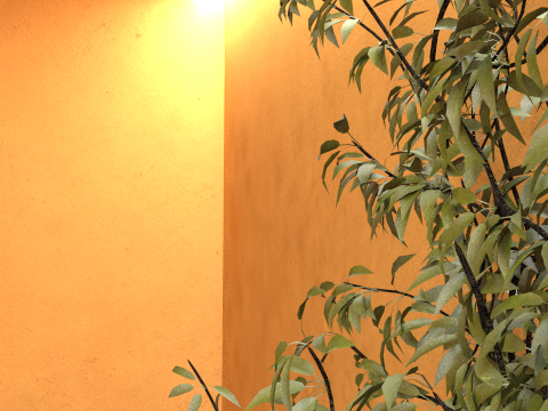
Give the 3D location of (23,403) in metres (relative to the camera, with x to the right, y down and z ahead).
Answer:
(-1.14, 0.90, 4.58)

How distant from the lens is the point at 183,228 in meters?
4.78

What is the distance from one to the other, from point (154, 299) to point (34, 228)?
0.64 meters

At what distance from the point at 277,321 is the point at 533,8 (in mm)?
2074

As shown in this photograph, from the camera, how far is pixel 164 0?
4.79m

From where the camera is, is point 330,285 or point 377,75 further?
point 377,75

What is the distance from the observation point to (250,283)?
418cm

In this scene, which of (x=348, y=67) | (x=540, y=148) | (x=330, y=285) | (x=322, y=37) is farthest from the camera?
(x=348, y=67)

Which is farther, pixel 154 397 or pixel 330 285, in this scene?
pixel 154 397

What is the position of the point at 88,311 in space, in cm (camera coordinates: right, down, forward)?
(-86, 49, 466)

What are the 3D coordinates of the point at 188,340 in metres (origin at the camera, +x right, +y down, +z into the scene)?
(-0.40, 0.64, 4.76)

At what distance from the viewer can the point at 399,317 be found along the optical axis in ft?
5.58

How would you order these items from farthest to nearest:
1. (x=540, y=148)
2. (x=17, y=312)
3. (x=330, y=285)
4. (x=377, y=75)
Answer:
1. (x=17, y=312)
2. (x=377, y=75)
3. (x=330, y=285)
4. (x=540, y=148)

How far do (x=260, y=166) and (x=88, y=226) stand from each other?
107cm

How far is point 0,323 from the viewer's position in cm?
457

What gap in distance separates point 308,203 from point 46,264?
70.3 inches

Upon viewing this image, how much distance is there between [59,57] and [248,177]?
1117 millimetres

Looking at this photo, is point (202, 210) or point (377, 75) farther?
point (202, 210)

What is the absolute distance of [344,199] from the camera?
2911 mm

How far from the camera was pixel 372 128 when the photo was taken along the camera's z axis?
2.67m

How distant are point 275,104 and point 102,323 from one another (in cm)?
151

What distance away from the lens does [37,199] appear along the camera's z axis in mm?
4629

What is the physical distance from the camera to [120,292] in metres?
4.70
